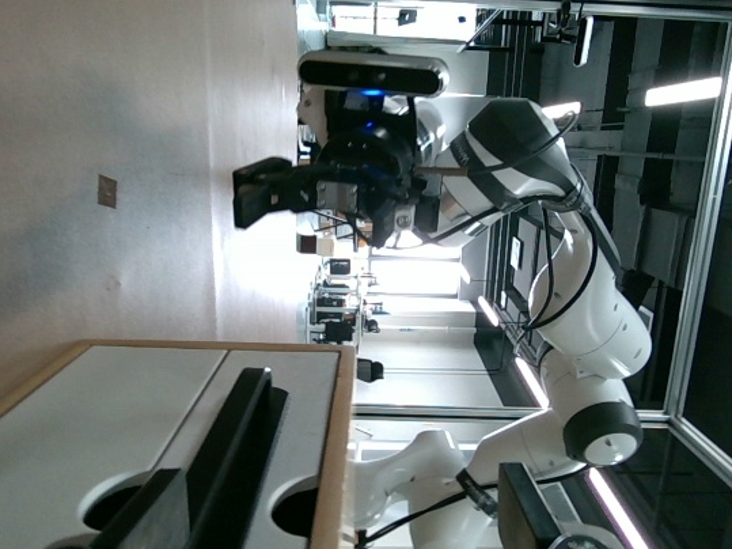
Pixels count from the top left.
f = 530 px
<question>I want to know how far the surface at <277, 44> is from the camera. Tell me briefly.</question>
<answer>About 116.3 cm.</answer>
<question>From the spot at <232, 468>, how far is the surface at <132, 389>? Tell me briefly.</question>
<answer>About 13.7 cm.</answer>
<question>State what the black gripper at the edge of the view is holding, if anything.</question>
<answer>The gripper doesn't appear to be holding anything.</answer>
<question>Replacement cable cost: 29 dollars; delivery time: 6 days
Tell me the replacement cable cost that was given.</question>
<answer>The replacement cable cost is 29 dollars.</answer>
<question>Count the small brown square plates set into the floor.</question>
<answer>There is one small brown square plate in the floor.</answer>
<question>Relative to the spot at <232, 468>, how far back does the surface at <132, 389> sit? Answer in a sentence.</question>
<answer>That's about 10.4 cm.</answer>
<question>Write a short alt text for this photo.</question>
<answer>A sideways view of a white robot arm in a bright indoor space, with a pale wood-edged cabinet nearby.</answer>
